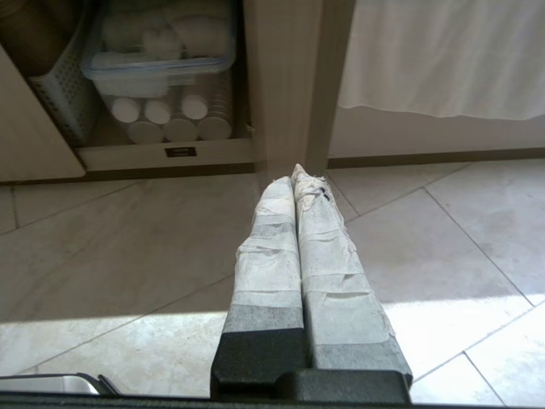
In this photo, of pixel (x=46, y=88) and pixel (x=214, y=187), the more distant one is pixel (x=214, y=187).
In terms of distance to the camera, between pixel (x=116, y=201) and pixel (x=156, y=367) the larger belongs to pixel (x=116, y=201).
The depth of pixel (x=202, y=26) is 793 millimeters.
